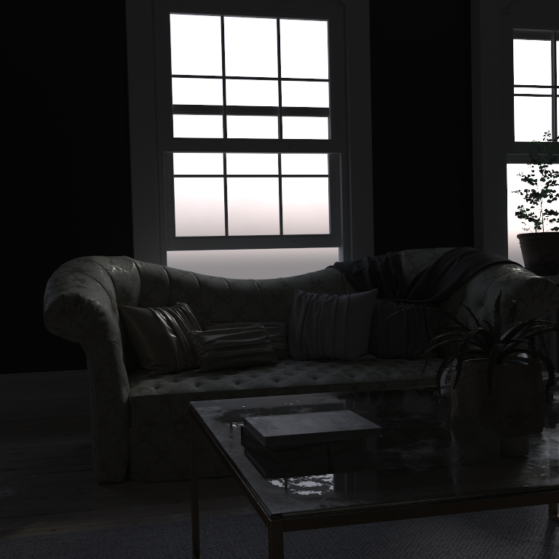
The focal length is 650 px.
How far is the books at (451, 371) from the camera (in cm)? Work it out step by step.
Endpoints: (439, 387), (527, 354)
Real size ≈ 31.2 cm
Size in the image = √((527 - 439)² + (387 - 354)²) = 94 px
Depth = focal length · real size / size in the image = 650 · 31.2 / 94 = 215.7 cm
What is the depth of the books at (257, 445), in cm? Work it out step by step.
Endpoints: (240, 425), (334, 442)
Real size ≈ 25.9 cm
Size in the image = √((334 - 240)² + (442 - 425)²) = 96 px
Depth = focal length · real size / size in the image = 650 · 25.9 / 96 = 175.4 cm
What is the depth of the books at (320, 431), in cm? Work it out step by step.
Endpoints: (249, 432), (377, 424)
Real size ≈ 33.6 cm
Size in the image = √((377 - 249)² + (432 - 424)²) = 128 px
Depth = focal length · real size / size in the image = 650 · 33.6 / 128 = 170.6 cm
